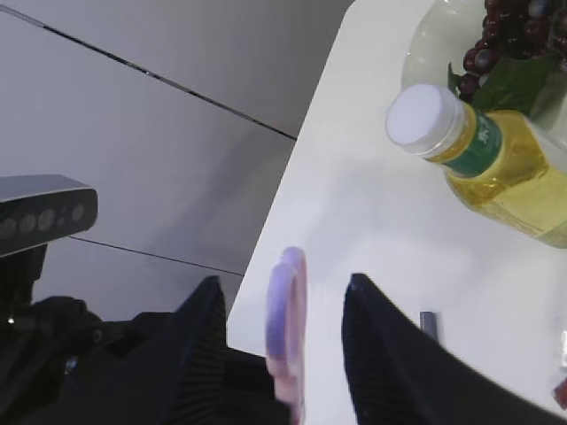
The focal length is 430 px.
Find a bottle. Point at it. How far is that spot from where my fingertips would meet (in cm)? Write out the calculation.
Where the fingertips would meet: pixel (281, 287), depth ≈ 12.1 cm
Bottle: pixel (505, 168), depth ≈ 26.8 cm
Forward = object depth - fingertip depth = 26.8 - 12.1 = 14.7 cm
Right of the fingertips ≈ 13.6 cm
Down from the fingertips ≈ -4.2 cm
Total distance = sqrt(forward^2 + right^2 + down^2) = sqrt(14.7^2 + 13.6^2 + (-4.2)^2) = 20.5 cm
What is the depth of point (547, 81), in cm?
38.8
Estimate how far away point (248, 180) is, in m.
1.181
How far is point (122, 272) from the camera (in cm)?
112.2
